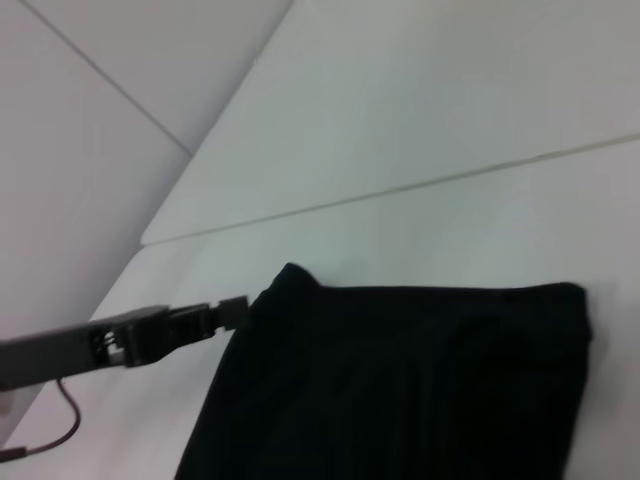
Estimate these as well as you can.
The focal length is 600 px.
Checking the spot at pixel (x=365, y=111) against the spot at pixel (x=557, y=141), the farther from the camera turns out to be the spot at pixel (x=365, y=111).
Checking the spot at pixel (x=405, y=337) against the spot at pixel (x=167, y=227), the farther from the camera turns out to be the spot at pixel (x=167, y=227).
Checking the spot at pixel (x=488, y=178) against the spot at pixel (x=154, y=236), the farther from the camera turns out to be the spot at pixel (x=154, y=236).
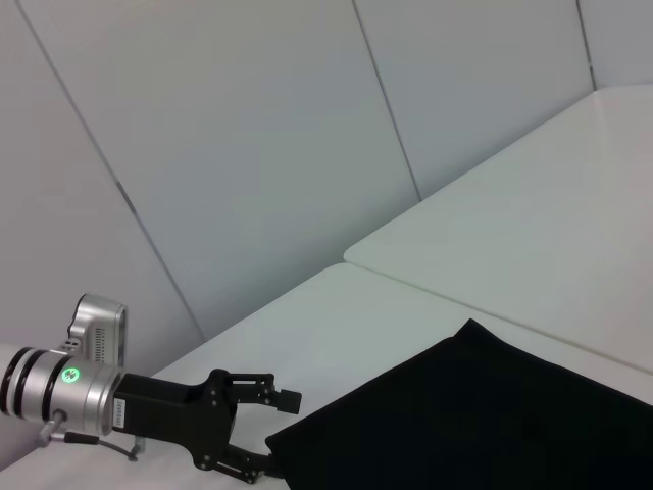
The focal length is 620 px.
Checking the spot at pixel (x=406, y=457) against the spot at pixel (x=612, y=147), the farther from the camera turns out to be the spot at pixel (x=612, y=147).
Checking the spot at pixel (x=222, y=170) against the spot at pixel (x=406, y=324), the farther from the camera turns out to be the spot at pixel (x=222, y=170).
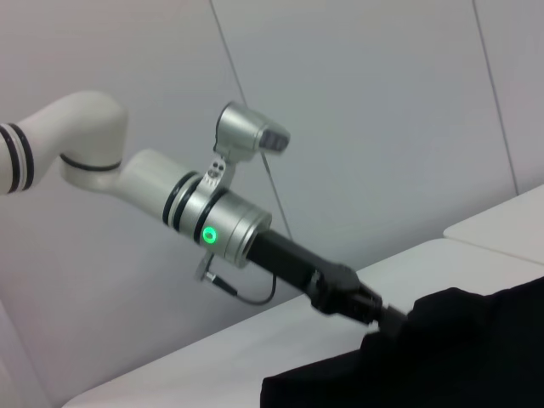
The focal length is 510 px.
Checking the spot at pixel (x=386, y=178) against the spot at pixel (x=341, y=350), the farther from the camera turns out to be the spot at pixel (x=386, y=178).
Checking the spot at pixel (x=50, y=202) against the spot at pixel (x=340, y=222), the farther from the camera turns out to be the spot at pixel (x=340, y=222).
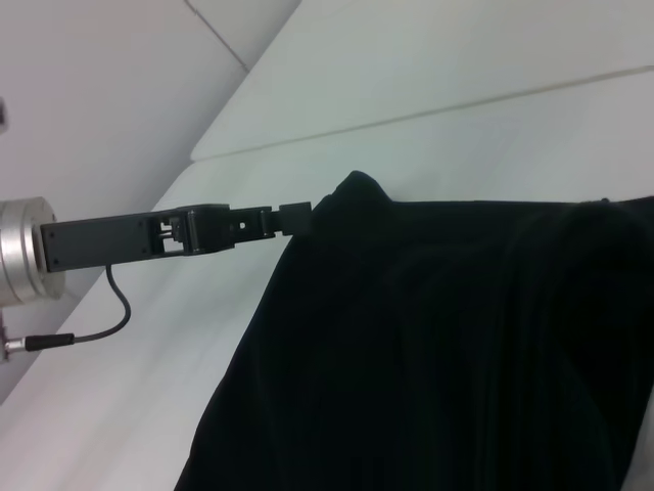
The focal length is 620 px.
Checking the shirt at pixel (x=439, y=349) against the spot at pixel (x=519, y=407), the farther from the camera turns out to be the shirt at pixel (x=439, y=349).
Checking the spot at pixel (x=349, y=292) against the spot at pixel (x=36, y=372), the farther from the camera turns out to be the spot at pixel (x=36, y=372).
